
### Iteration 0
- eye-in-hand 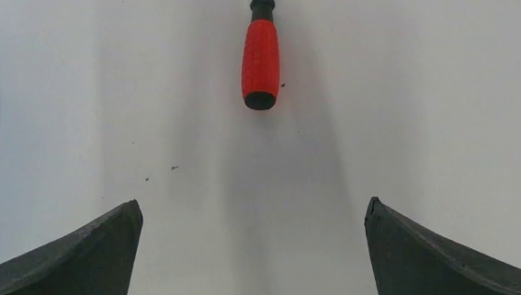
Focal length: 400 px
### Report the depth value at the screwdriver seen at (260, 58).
231 millimeters from the camera.

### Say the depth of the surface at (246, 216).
The depth is 219 millimeters.

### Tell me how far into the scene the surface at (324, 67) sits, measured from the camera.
It's 247 millimeters away.

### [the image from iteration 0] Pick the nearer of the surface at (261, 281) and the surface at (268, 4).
It's the surface at (261, 281).


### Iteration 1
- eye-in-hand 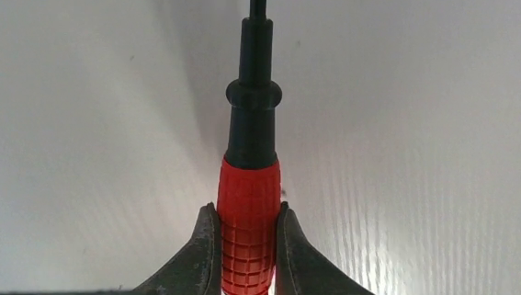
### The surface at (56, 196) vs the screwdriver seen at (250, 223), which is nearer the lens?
The screwdriver seen at (250, 223) is closest.


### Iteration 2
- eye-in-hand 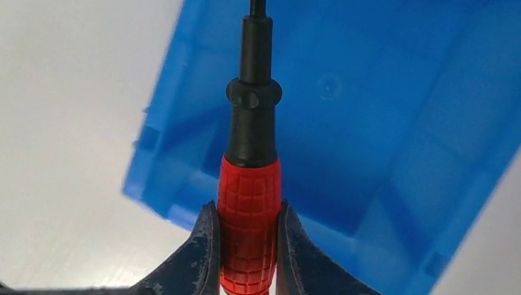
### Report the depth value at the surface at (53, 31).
Depth: 292 millimeters.

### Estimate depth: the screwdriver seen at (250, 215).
Roughly 129 millimeters.

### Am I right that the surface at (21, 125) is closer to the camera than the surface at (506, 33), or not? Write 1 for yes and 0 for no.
0

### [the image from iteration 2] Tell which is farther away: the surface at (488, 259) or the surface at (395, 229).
That's the surface at (488, 259).

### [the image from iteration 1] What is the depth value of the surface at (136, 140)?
159 millimeters or so.

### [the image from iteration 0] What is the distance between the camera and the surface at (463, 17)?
Estimated at 244 millimeters.

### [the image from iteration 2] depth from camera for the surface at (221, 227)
I'd say 117 millimeters.

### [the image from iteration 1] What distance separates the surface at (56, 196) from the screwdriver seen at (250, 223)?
My estimate is 96 millimeters.

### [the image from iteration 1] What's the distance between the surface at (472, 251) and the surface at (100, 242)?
177 millimeters or so.

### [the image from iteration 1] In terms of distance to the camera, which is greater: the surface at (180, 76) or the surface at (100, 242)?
The surface at (100, 242) is the more distant one.

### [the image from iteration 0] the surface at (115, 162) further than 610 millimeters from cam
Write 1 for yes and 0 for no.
0

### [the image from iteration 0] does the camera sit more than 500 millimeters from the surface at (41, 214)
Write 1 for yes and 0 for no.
0

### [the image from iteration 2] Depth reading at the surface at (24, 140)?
Somewhere near 314 millimeters.

